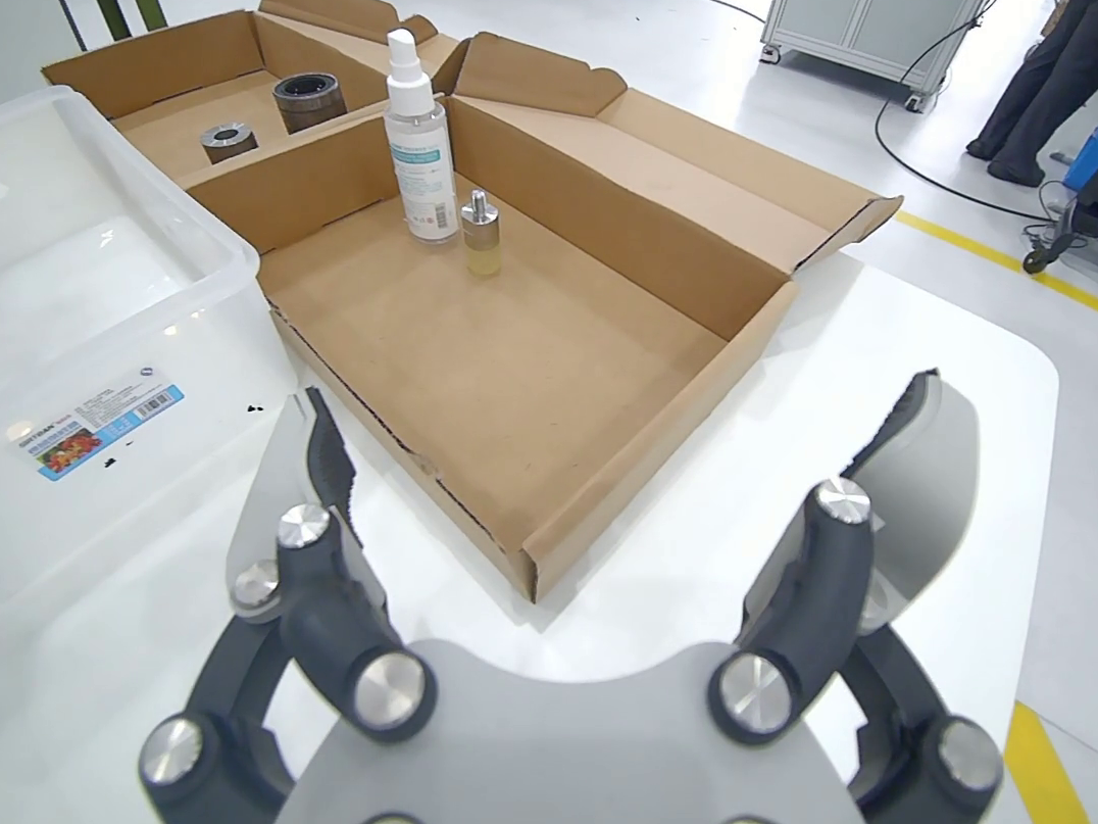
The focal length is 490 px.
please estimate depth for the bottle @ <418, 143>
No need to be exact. 318 mm
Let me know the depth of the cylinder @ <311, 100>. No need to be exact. 375 mm
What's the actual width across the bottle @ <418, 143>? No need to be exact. 39 mm
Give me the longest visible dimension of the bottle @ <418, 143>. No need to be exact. 141 mm
